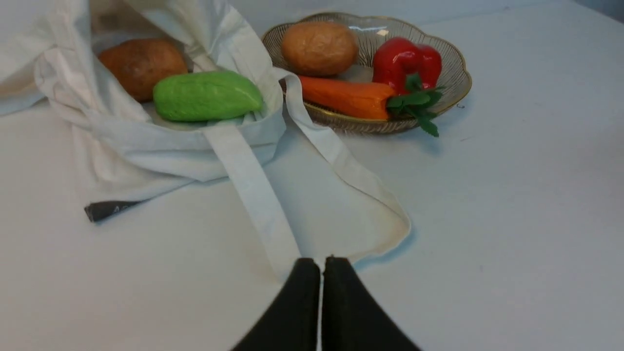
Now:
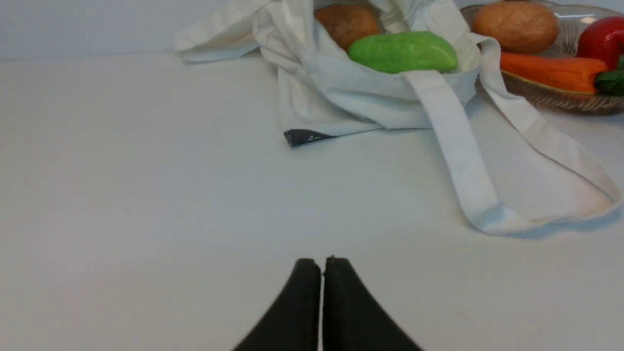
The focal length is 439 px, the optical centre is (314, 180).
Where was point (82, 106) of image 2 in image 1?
out of view
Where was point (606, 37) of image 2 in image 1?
[393, 59]
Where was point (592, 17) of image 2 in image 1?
[385, 30]
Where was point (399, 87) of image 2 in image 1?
[203, 141]
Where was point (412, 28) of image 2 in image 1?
[218, 62]
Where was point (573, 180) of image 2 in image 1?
[375, 207]
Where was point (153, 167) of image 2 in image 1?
out of view
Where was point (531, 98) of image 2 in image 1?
[337, 125]
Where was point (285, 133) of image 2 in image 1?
[86, 209]
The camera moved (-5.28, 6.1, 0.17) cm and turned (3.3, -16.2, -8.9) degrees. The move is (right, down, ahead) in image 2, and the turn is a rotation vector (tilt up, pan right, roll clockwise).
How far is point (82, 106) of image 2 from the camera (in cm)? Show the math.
Match in image 1: out of view, so can't triangulate
Depth by eye ≈ 42.8 cm
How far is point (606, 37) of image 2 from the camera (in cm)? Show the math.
Match in image 1: (393, 59)
Lens distortion: small
Corrected for the turn = (393, 59) rotated by (-3.3, 16.2, 8.9) degrees = (548, 100)
Parallax in y = 100 - 37 = 63 px
Pixels from centre = 100 - 180 = -80 px
Depth = (focal length * move down - pixels from centre * move ahead) / parallax = (439 * 6.1 - (-80) * 0.17) / 63 = (2677.9 - (-13.6)) / 63 = 2691.5 / 63 = 42.7 cm
